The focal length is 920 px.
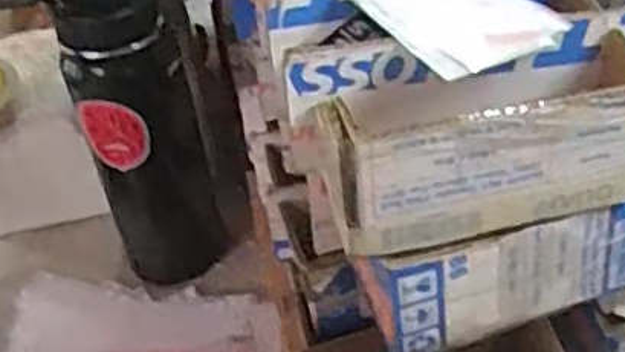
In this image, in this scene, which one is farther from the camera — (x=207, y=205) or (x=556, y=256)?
(x=207, y=205)

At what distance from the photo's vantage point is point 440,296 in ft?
1.514

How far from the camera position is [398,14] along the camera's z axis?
453mm

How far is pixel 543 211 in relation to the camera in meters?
0.440

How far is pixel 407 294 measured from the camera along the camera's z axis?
455mm

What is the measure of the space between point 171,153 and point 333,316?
194 millimetres

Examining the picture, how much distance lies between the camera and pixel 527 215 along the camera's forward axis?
1.438ft

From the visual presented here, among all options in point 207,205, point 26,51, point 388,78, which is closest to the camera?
point 388,78

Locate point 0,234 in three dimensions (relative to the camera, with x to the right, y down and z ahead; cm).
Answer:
(-26.7, 5.0, 86.3)

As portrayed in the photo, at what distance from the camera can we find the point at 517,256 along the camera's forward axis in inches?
18.31

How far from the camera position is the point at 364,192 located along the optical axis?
0.410m

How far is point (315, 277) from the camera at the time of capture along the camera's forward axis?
57.3 centimetres

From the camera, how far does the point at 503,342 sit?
0.648 metres

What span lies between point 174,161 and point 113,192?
6.5 centimetres

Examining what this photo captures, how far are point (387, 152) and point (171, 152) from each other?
35.4 centimetres

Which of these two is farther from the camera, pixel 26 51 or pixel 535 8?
pixel 26 51

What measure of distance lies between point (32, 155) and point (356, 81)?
43.9cm

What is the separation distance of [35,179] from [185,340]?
7.87 inches

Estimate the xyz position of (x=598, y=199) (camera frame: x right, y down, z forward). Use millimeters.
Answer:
(141, 12, 443)

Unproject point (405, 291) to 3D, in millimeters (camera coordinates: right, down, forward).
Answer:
(46, 56, 453)

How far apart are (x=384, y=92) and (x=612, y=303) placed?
9.89 inches

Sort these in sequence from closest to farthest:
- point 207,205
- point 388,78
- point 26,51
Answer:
point 388,78 → point 207,205 → point 26,51
